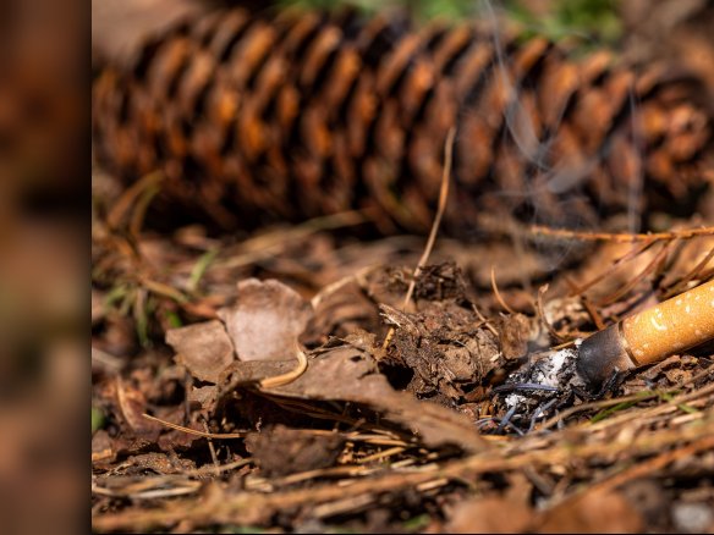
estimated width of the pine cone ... 0.039 meters.
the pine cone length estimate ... 0.112 meters.
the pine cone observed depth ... 0.233 meters.
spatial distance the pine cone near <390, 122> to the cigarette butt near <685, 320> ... 0.096 meters.
